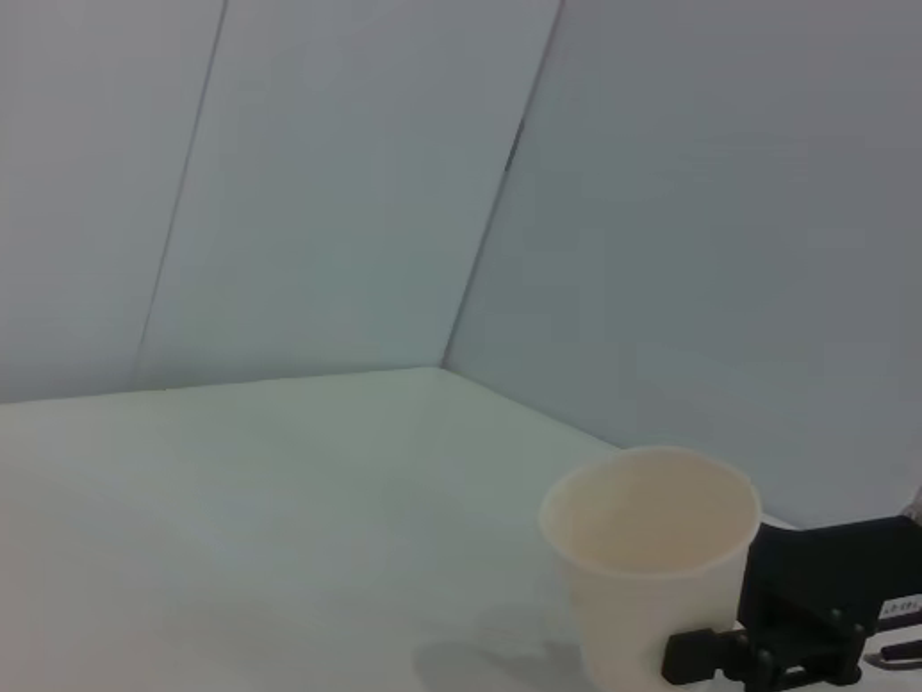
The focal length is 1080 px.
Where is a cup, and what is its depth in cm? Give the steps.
Position in the image: (650, 527)
Edges: (573, 604), (748, 548)
Size in the image = sqrt((748 - 573)^2 + (604 - 548)^2) = 184 px
True size: about 6.6 cm
Distance = focal length * true size / size in the image = 1080 * 6.6 / 184 = 38.7 cm
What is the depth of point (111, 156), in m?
0.561
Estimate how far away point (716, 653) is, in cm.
40.1
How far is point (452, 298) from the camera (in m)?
0.936
